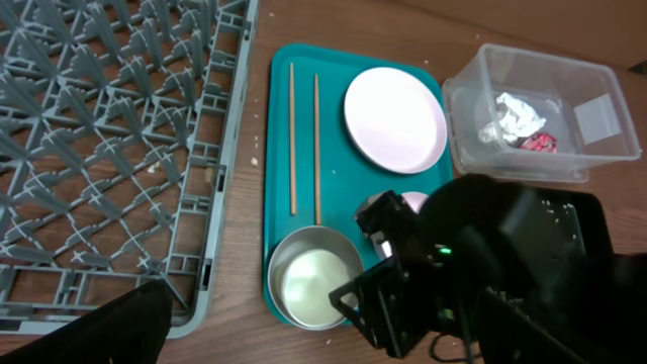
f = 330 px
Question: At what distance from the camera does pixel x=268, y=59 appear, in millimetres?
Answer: 508 millimetres

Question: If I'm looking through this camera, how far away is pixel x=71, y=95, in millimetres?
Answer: 330 millimetres

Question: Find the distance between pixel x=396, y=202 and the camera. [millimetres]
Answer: 286 millimetres

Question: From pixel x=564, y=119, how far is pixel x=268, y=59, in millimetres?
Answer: 614 millimetres

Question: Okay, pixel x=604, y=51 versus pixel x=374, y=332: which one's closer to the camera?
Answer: pixel x=374, y=332

